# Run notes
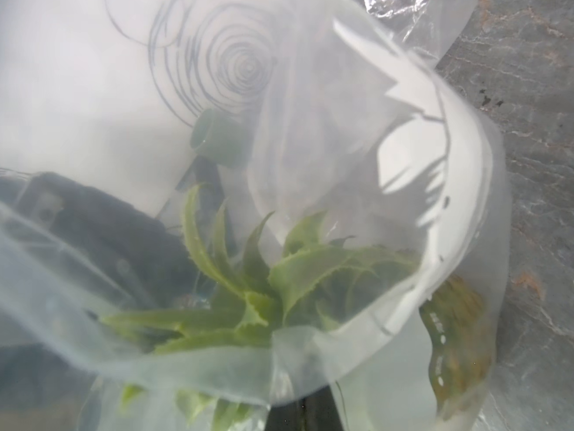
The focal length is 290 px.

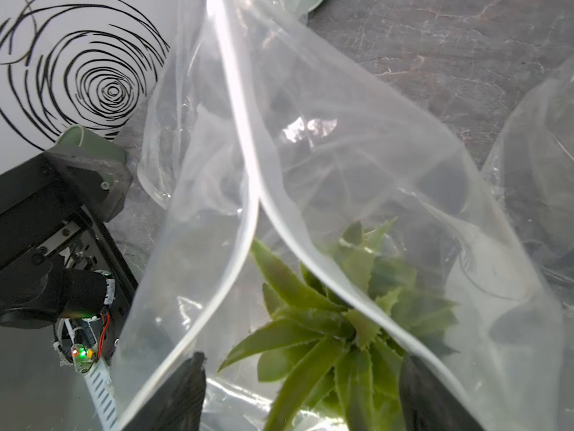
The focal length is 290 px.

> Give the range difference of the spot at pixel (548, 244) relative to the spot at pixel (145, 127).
Roughly -31.9 cm.
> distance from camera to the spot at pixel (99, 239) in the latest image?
Roughly 51.3 cm.
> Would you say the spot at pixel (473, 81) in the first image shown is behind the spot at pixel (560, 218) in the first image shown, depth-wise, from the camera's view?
Yes.
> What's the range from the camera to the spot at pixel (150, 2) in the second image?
Roughly 56.5 cm.
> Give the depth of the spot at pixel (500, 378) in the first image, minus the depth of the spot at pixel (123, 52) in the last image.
-38.6 cm.
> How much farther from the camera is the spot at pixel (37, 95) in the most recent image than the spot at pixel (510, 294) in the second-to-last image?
33.4 cm.
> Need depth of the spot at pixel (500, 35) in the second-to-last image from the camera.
Roughly 25.4 cm.
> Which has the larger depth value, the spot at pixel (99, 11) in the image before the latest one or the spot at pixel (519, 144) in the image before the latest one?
The spot at pixel (99, 11) in the image before the latest one.
